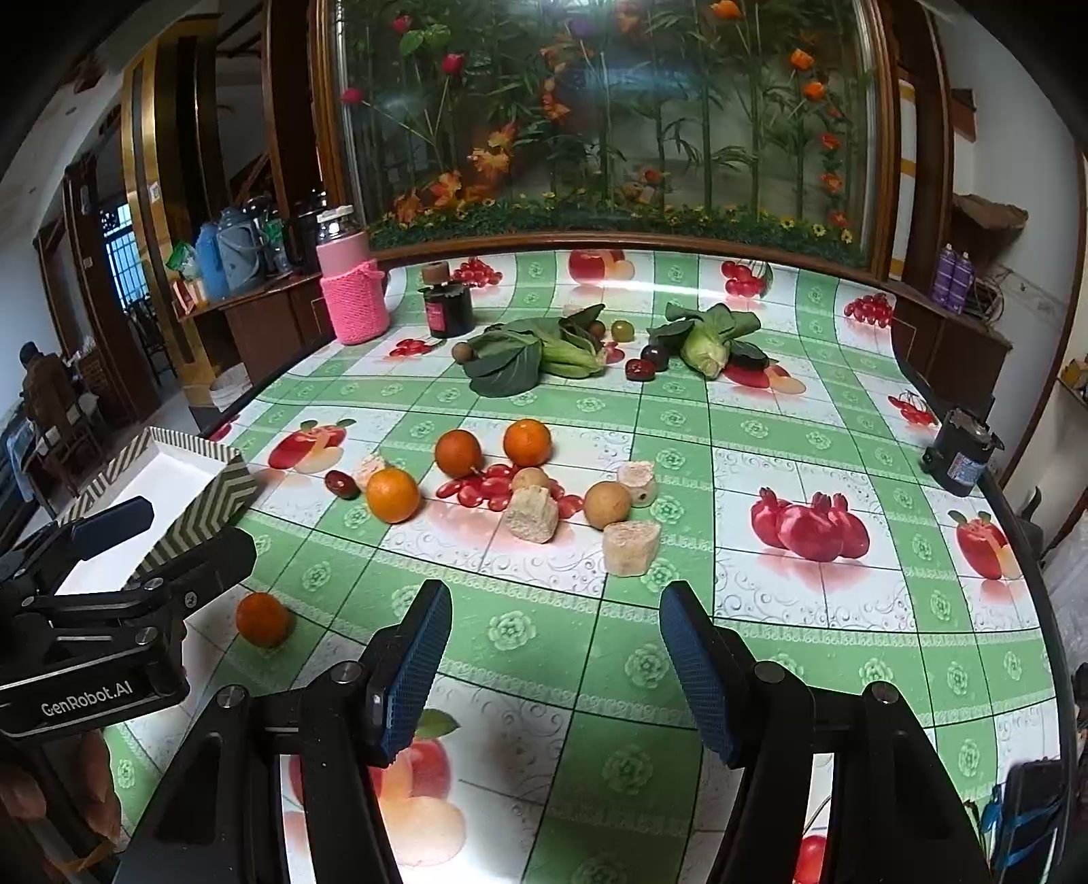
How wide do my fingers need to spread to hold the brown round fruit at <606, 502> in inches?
approximately 1.1 inches
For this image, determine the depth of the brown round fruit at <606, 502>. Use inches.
approximately 8.9 inches
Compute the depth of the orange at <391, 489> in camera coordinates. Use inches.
approximately 9.4 inches
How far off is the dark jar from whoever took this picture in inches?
approximately 17.5 inches
